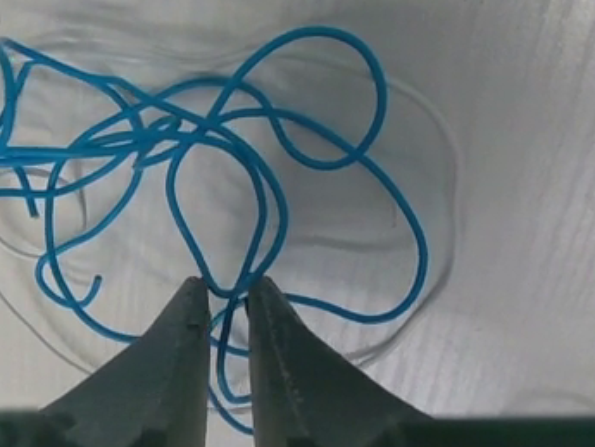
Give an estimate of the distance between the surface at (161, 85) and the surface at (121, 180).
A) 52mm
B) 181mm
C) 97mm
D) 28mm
D) 28mm
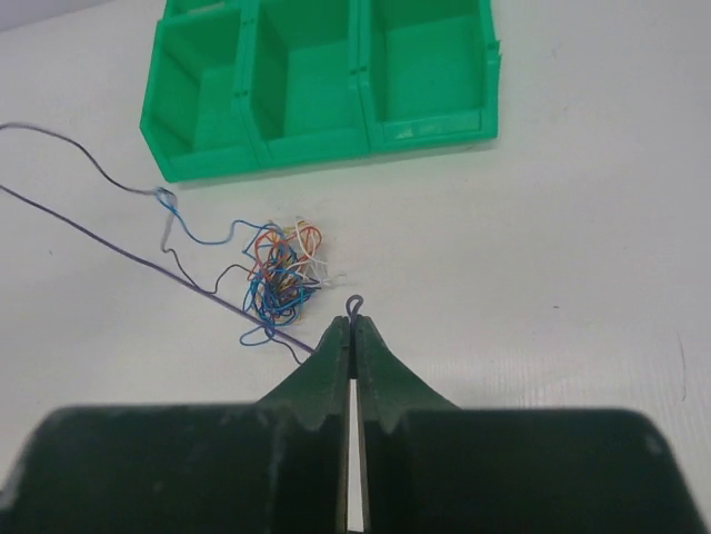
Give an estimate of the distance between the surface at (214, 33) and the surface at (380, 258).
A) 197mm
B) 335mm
B) 335mm
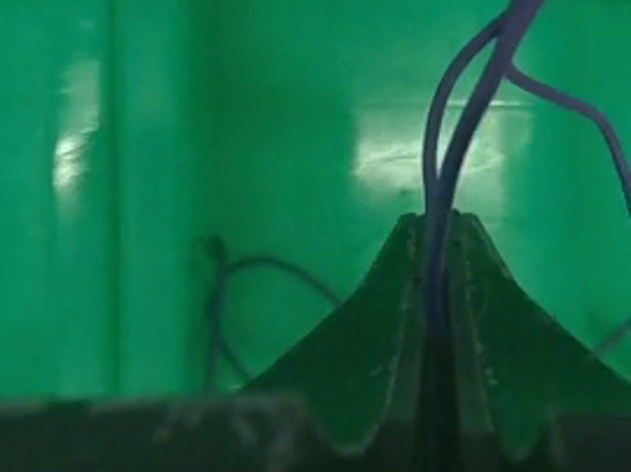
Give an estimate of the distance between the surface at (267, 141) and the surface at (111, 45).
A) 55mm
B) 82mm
B) 82mm
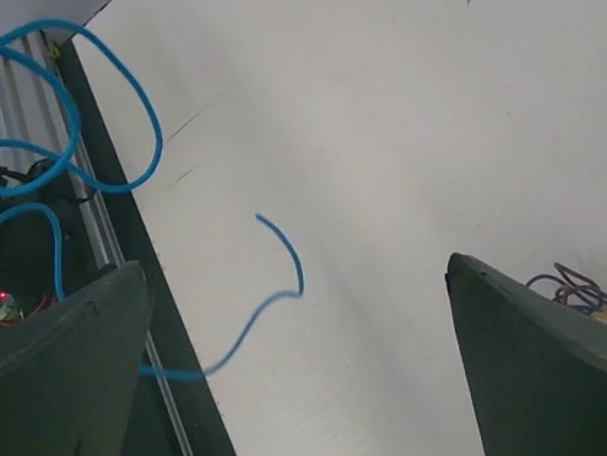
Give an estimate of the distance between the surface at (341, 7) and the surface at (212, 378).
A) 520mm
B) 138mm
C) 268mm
C) 268mm
